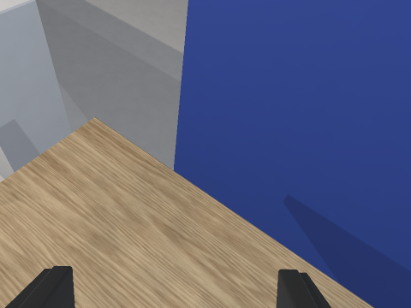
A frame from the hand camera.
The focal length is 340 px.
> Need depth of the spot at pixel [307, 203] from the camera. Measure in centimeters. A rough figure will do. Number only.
74
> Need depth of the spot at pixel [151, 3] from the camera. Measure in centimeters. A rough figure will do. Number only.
229
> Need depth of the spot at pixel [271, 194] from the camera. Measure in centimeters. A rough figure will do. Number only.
79
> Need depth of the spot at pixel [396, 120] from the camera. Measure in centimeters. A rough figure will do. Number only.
51
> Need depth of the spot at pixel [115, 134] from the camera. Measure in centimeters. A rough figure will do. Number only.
52
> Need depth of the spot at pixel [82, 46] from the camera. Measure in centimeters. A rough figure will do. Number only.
190
